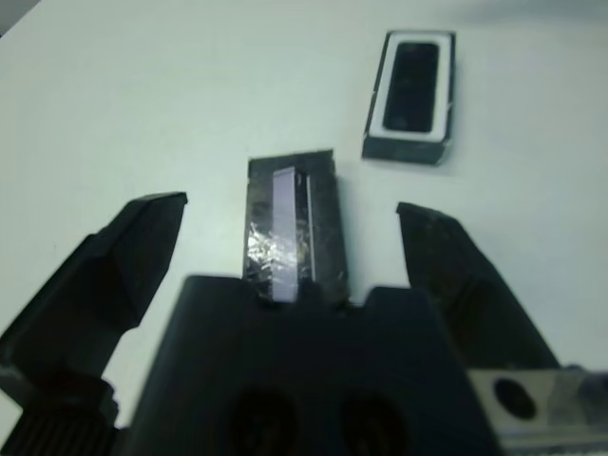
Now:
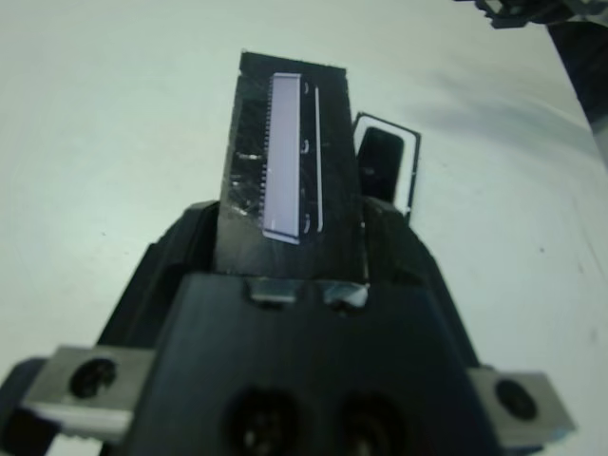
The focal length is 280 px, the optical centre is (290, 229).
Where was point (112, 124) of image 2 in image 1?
[190, 118]
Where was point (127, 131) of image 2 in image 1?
[202, 120]
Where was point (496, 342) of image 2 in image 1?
[556, 215]
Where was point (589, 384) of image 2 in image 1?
out of view
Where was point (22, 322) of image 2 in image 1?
[175, 260]
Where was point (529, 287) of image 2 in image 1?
[593, 161]
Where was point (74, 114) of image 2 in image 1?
[163, 119]
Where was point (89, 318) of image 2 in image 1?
[215, 250]
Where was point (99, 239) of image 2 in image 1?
[206, 200]
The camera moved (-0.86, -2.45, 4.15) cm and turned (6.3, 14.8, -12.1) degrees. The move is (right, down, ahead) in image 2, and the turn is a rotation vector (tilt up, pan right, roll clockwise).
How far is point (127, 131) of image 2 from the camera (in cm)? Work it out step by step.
Match in image 1: (202, 120)
Lens distortion: small
Corrected for the turn = (202, 120) rotated by (-6.3, -14.8, 12.1) degrees = (145, 119)
Disparity in x = 145 - 127 = 18 px
Pixels from centre = 145 - 290 = -145 px
Depth = (focal length · move right - pixels from centre · move ahead) / disparity = (280 · (-0.86) - (-145) · 4.15) / 18 = (-240.8 - (-601.75)) / 18 = 360.95 / 18 = 20.1 cm
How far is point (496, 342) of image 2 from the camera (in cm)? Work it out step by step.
Match in image 1: (556, 215)
Lens distortion: small
Corrected for the turn = (556, 215) rotated by (-6.3, -14.8, 12.1) degrees = (440, 286)
Disparity in x = 440 - 496 = -56 px
Pixels from centre = 440 - 290 = 150 px
Depth = (focal length · move right - pixels from centre · move ahead) / disparity = (280 · (-0.86) - 150 · 4.15) / (-56) = (-240.8 - 622.5) / (-56) = -863.3 / (-56) = 15.4 cm
